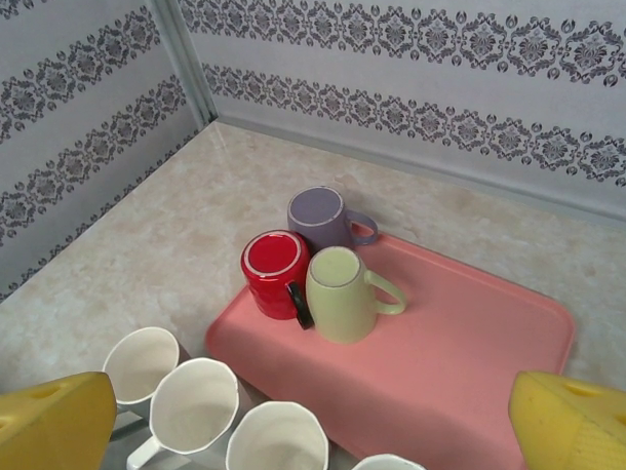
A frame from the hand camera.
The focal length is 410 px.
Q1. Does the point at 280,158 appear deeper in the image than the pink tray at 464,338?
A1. Yes.

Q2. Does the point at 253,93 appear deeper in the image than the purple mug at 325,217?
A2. Yes.

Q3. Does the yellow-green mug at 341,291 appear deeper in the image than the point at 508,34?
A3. No.

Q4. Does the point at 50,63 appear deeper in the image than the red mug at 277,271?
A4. Yes.

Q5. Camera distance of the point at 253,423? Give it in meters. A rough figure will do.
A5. 0.35

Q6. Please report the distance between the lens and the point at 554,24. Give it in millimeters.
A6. 457

